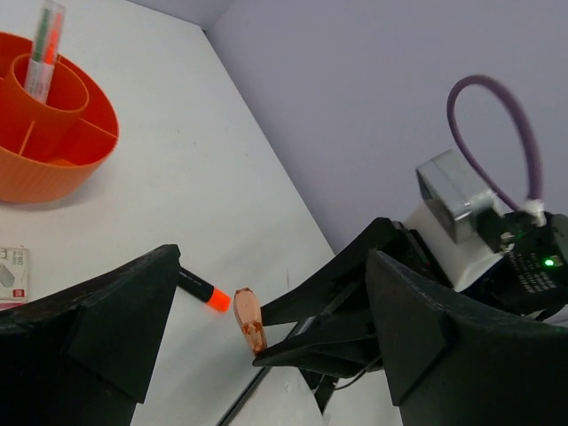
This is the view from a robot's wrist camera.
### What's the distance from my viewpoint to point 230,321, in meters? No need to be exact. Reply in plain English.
Point 230,321 is at a depth of 0.50 meters.

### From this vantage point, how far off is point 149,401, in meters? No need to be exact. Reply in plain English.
The camera is separated from point 149,401 by 0.37 meters.

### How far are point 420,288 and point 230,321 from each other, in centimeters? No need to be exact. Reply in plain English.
Point 420,288 and point 230,321 sit about 44 centimeters from each other.

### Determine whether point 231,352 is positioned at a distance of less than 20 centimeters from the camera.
No

